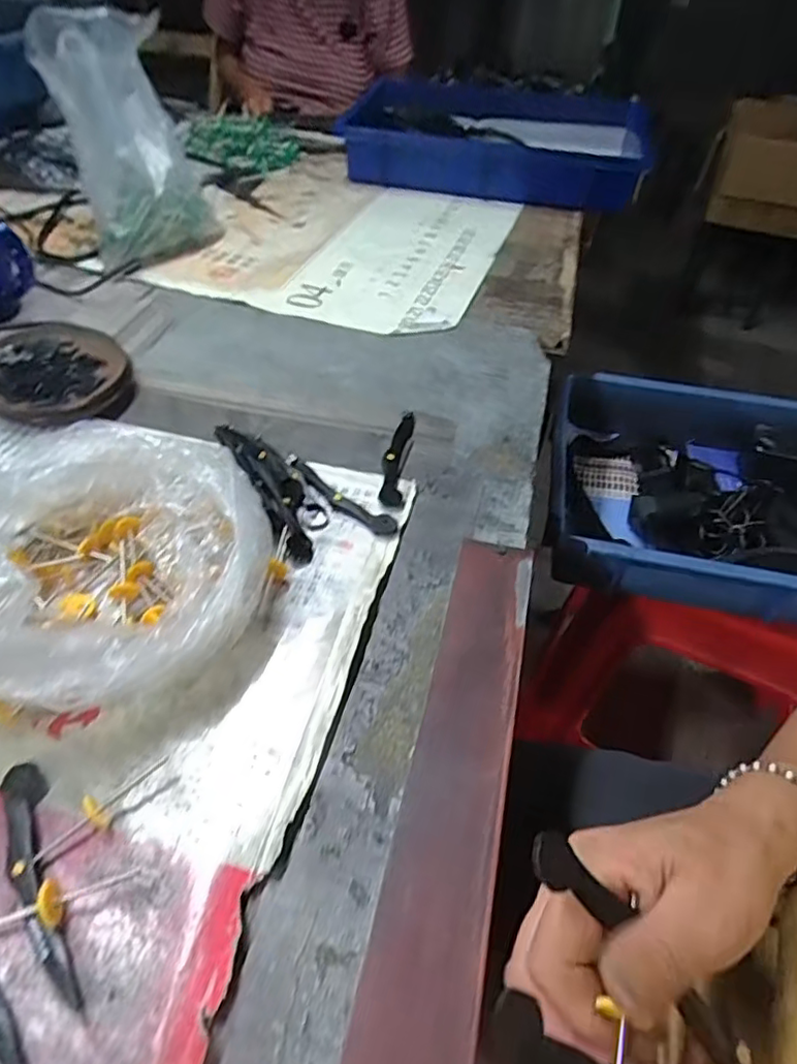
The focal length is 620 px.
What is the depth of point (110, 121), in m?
0.629
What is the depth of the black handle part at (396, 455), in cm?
48.4
